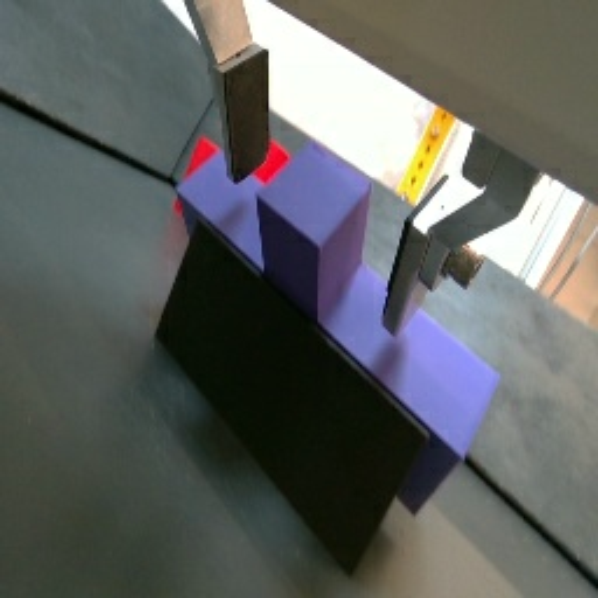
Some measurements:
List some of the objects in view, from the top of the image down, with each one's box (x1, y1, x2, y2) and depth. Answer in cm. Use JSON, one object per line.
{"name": "yellow perforated strip", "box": [397, 107, 456, 206], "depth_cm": 51.6}
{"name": "red block", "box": [173, 138, 220, 215], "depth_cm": 38.4}
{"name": "red block", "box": [252, 140, 290, 185], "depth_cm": 36.1}
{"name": "purple block", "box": [257, 142, 371, 320], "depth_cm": 12.6}
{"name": "purple block", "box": [180, 159, 500, 512], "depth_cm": 13.5}
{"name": "black rectangular panel", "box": [159, 220, 427, 570], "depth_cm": 14.2}

